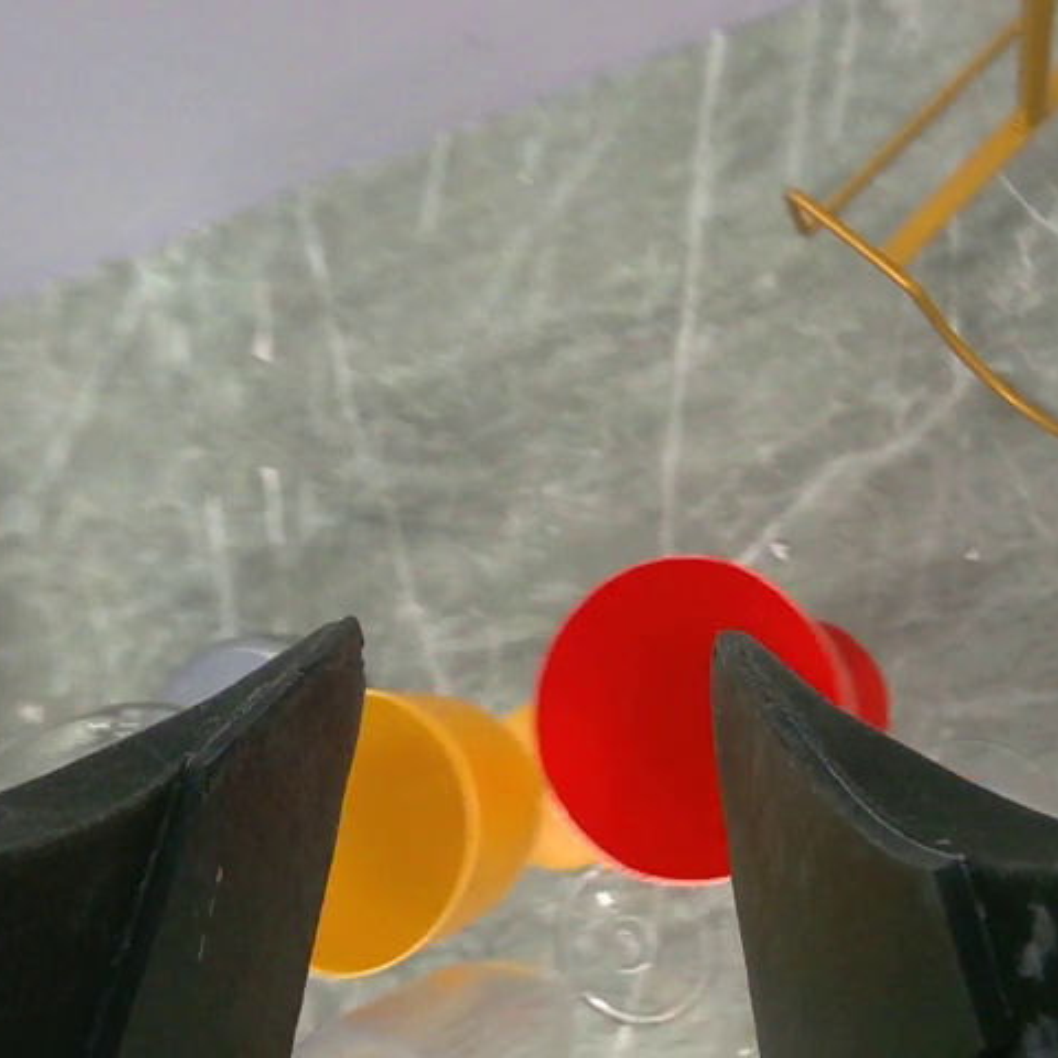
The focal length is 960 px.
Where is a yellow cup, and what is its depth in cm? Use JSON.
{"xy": [444, 794], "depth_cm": 28.9}
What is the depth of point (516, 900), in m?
0.428
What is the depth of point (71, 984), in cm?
6.3
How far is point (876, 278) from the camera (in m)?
0.412
